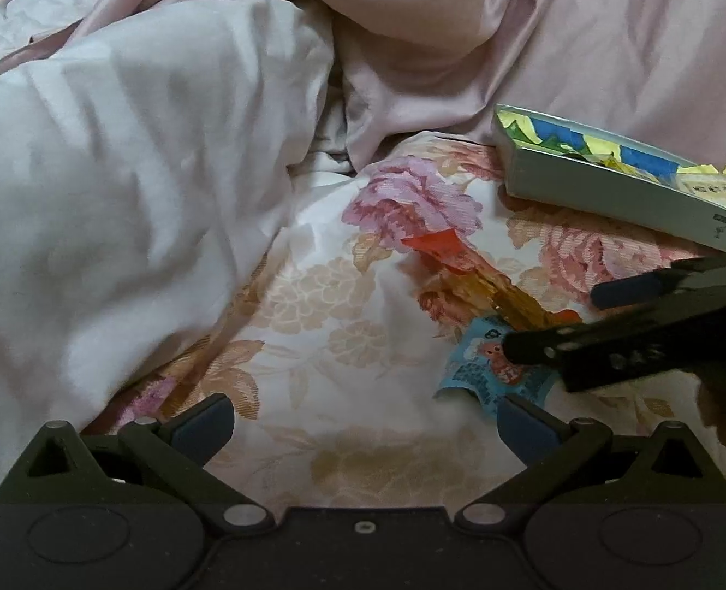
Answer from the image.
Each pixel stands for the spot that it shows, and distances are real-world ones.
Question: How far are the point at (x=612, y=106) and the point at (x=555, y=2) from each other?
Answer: 17.8 cm

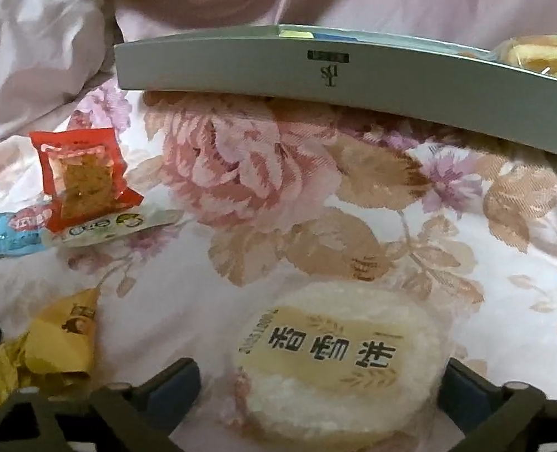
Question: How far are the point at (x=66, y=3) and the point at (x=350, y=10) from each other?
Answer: 36.0 cm

